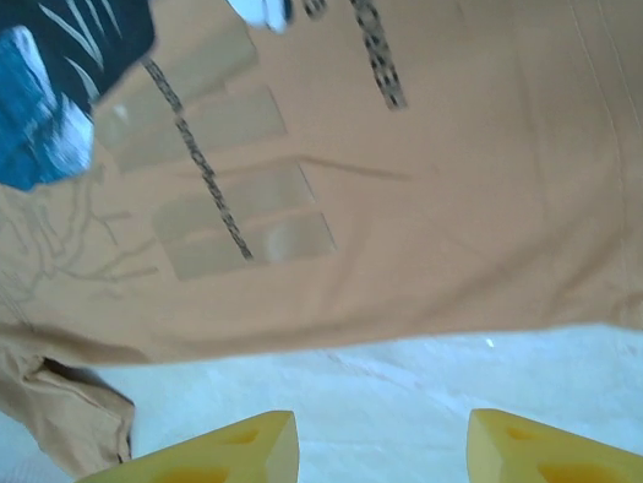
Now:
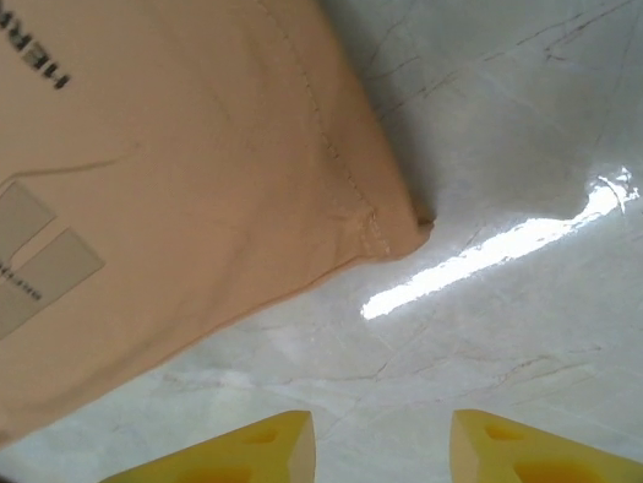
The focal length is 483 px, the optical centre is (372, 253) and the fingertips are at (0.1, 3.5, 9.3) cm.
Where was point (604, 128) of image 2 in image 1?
out of view
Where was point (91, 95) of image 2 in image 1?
[418, 120]
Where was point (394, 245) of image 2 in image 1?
out of view
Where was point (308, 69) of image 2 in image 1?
out of view
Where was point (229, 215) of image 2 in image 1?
[491, 249]
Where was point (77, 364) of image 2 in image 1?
[249, 321]
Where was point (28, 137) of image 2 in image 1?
[335, 133]
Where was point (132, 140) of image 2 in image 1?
[433, 165]
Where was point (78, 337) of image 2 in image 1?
[266, 300]
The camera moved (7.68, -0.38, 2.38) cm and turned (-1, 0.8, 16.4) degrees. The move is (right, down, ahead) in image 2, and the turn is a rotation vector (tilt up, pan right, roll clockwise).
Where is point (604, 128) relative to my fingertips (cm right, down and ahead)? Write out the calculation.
Same point in image 1: out of view, so can't triangulate
Depth by eye ≈ 10.2 cm
Right of the camera = (x - centre x) · depth / focal length = (604 - 372) · 10.2 / 483 = 4.9 cm
Down from the camera = (y - centre y) · depth / focal length = (128 - 253) · 10.2 / 483 = -2.6 cm
From the fingertips = (right, down, depth) - fingertips = (4.9, -2.6, 10.2) - (0.1, 3.5, 9.3) = (4.8, -6.1, 0.9) cm
Would closing now pinch that exact spot? no
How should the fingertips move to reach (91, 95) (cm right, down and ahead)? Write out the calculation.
Same point in image 1: (418, 120)
Lens distortion: small
Without the rotation = (418, 120) rotated by (1, -0.8, -16.4) degrees = (371, 104)
Disparity in x = 371 - 91 = 280 px
Pixels from centre = 371 - 372 = -1 px
Depth = (focal length · move right - pixels from centre · move ahead) / disparity = (483 · 7.68 - (-1) · 2.38) / 280 = (3709.44 - (-2.38)) / 280 = 3711.82 / 280 = 13.3 cm
Right of the camera = (x - centre x) · depth / focal length = (91 - 372) · 13.3 / 483 = -7.7 cm
Down from the camera = (y - centre y) · depth / focal length = (95 - 253) · 13.3 / 483 = -4.4 cm
From the fingertips = (right, down, depth) - fingertips = (-7.7, -4.4, 13.3) - (0.1, 3.5, 9.3) = (-7.8, -7.9, 4.0) cm
Would closing now pinch that exact spot? no
